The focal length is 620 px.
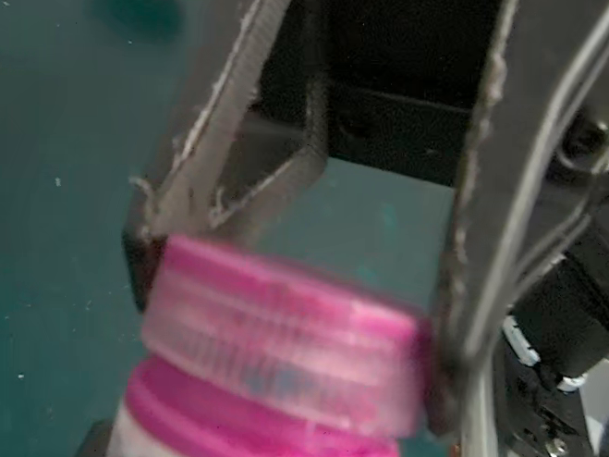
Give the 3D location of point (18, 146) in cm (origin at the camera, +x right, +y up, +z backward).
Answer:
(-16.7, 4.5, -34.5)

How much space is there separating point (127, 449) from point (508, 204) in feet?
0.162

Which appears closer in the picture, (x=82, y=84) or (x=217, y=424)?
(x=217, y=424)

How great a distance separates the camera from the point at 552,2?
0.085 m

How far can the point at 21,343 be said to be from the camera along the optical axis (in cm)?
27.8

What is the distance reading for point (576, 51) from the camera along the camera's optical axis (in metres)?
0.082

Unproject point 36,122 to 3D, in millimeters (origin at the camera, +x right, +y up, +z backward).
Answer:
(-166, 61, -363)

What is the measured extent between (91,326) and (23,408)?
5.0cm

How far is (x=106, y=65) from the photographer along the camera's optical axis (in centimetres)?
44.1

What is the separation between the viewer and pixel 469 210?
0.075m

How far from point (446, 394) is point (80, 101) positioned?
37.7 cm

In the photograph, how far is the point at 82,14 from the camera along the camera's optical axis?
46.5 centimetres

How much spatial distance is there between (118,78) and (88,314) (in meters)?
0.195

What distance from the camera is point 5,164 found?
331 mm

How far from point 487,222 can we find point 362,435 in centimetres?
2.6

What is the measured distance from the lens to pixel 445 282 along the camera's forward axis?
0.244 ft

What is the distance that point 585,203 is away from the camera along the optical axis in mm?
130

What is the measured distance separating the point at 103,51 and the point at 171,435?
1.422ft

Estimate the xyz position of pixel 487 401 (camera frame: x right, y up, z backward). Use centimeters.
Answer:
(11.6, -10.0, -44.7)
